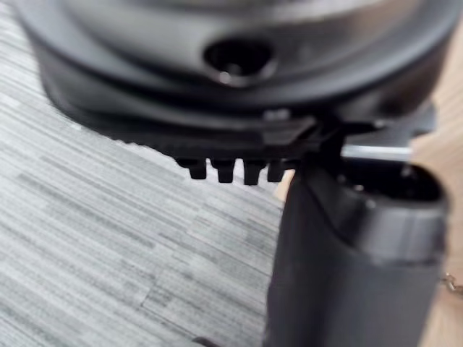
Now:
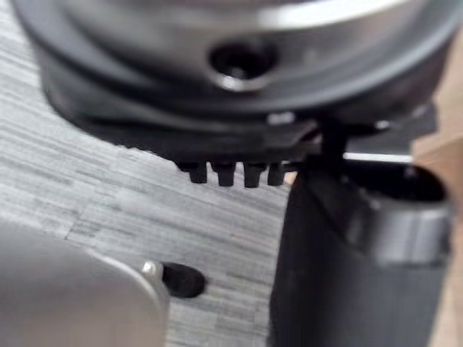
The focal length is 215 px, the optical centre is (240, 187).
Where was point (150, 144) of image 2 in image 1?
on the gripper
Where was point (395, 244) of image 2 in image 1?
moved
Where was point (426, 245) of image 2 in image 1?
moved
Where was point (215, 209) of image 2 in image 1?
hidden
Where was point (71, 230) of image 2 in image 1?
[147, 297]
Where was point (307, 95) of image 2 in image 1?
moved
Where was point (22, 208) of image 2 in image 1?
[110, 268]
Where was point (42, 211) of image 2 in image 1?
[125, 273]
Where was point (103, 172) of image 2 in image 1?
[181, 236]
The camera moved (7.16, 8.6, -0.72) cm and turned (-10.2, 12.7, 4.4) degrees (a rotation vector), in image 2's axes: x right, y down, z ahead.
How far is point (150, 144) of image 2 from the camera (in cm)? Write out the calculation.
Match in image 1: it moves with the camera, so can't triangulate
Depth by eye ≈ 6.1 cm
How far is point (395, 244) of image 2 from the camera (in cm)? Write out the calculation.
Match in image 1: it moved, so can't triangulate
Depth by eye ≈ 3.9 cm
